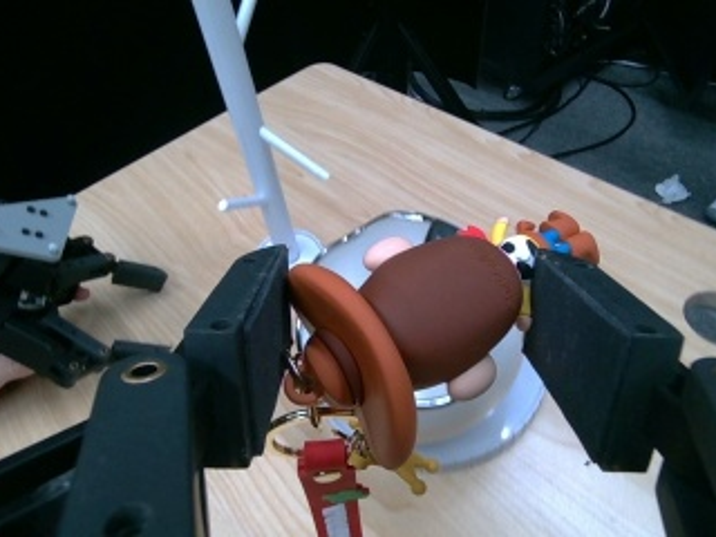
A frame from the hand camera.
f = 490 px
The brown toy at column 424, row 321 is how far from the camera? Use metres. 0.087 metres.
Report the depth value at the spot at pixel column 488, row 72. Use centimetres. 171.1 centimetres.
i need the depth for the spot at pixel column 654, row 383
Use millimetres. 71 millimetres.
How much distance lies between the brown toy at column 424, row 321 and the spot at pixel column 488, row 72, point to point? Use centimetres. 182.8 centimetres.
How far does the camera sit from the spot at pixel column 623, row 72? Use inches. 65.1 inches.
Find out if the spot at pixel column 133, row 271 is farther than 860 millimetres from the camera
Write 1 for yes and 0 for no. 0
